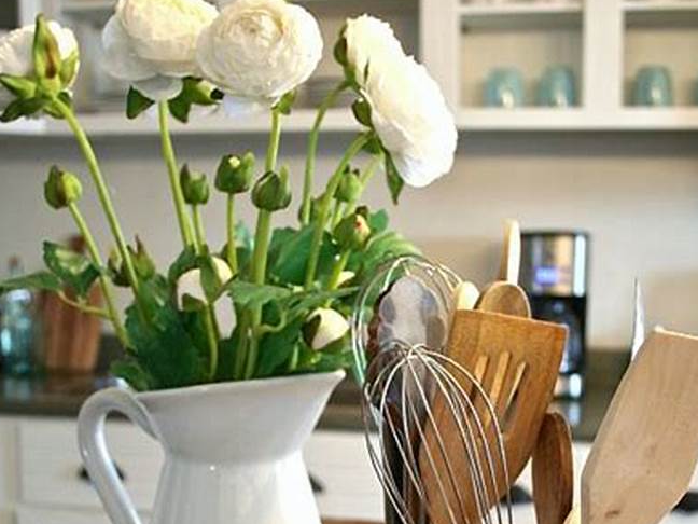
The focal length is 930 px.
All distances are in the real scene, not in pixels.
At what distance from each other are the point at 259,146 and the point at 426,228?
477mm

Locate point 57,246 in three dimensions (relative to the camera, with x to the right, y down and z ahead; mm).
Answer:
(-215, -12, 692)

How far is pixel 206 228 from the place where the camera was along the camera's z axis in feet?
7.80

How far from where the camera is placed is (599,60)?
1.96 metres

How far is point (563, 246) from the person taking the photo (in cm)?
208

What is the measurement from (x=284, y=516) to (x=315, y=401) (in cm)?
8

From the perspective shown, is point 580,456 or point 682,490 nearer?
point 682,490

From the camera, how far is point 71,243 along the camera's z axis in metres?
2.48

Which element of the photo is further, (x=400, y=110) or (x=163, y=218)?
(x=163, y=218)

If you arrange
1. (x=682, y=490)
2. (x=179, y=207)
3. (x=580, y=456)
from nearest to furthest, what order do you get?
(x=682, y=490)
(x=179, y=207)
(x=580, y=456)

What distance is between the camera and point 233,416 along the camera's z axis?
65cm

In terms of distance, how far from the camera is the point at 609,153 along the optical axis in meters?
2.21

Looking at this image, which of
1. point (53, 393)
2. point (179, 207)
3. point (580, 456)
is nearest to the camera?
point (179, 207)

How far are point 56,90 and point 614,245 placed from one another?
5.92 feet

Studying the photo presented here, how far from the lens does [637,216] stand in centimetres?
221

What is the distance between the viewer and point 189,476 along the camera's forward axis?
0.66m

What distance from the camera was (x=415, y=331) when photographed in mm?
657

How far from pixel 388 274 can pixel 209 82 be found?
0.60ft

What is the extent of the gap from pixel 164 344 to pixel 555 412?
0.91 feet

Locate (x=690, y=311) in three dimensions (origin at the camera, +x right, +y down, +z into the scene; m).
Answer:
(0.82, 0.12, 2.20)

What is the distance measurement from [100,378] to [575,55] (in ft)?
4.55

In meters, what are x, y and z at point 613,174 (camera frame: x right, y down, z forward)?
(0.64, -0.21, 2.21)
